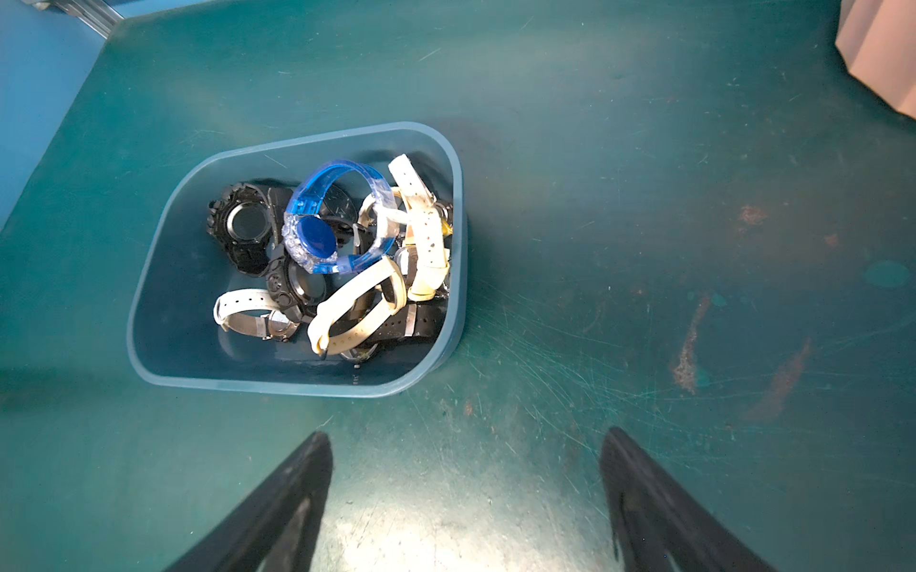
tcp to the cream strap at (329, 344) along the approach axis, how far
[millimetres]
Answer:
115 mm
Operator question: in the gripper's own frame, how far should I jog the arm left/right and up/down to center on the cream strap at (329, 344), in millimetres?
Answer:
89 mm left; 49 mm down
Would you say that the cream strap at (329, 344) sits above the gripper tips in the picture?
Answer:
yes
